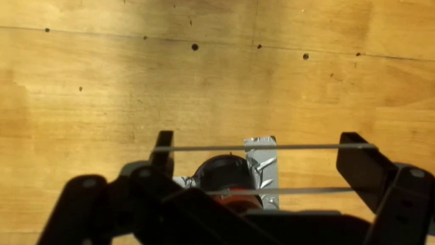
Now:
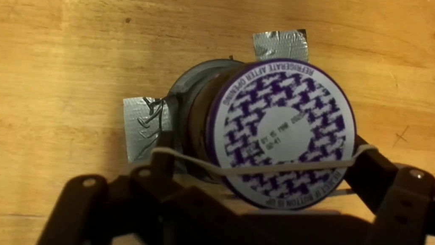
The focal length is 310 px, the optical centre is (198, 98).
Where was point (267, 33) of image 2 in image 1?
[252, 139]
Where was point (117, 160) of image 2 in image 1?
hidden
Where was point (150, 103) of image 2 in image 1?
[184, 179]
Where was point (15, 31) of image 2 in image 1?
[110, 145]
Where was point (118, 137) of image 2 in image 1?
hidden
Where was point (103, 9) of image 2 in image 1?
[157, 131]
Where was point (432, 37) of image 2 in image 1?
hidden
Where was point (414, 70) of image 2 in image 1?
hidden
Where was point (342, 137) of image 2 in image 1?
moved
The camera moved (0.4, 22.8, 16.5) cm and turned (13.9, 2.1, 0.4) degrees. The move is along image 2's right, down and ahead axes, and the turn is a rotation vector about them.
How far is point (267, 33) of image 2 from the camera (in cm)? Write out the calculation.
Same point in image 1: (252, 139)
Lens distortion: small
Without the rotation = (252, 139) rotated by (-13.9, -2.1, -0.4) degrees = (244, 219)
Parallax in y = 219 − 33 = 186 px
Pixels from centre = 219 − 98 = 121 px
Depth = (focal length × move down − pixels from centre × move ahead) / parallax = (310 × 22.8 − 121 × 16.5) / 186 = (7068 − 1996.5) / 186 = 5071.5 / 186 = 27.3 cm
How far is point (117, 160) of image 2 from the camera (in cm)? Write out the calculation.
Same point in image 1: hidden, so can't triangulate
Depth by eye ≈ 25.5 cm
